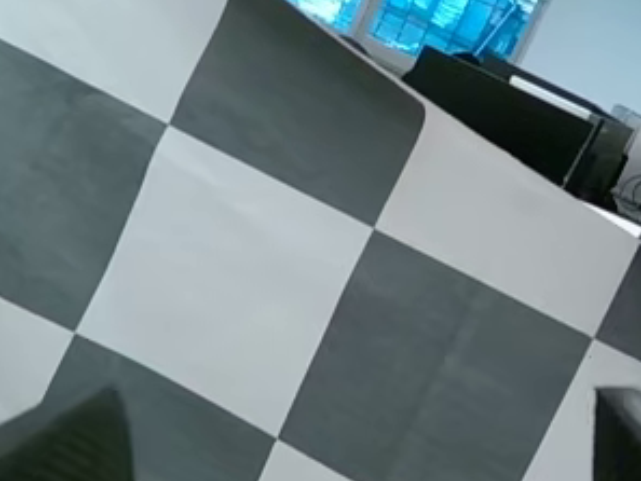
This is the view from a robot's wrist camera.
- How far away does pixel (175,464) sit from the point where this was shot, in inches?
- 23.5 inches
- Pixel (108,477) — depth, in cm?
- 11.5 centimetres
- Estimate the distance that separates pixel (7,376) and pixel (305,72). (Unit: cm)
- 29.8 centimetres
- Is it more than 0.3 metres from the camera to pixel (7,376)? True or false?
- true
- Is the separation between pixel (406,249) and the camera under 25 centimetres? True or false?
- false
